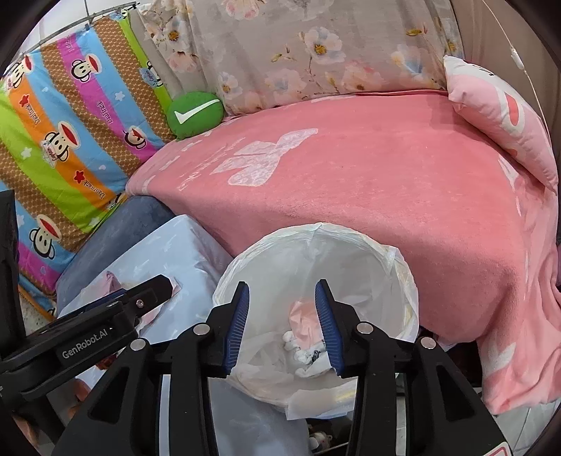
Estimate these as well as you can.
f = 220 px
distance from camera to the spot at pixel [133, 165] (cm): 95
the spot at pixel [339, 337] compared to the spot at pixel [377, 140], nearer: spot at pixel [339, 337]
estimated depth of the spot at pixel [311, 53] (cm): 63
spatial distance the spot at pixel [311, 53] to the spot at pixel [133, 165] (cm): 105
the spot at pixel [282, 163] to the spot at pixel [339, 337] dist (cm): 42
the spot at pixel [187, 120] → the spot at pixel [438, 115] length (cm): 122
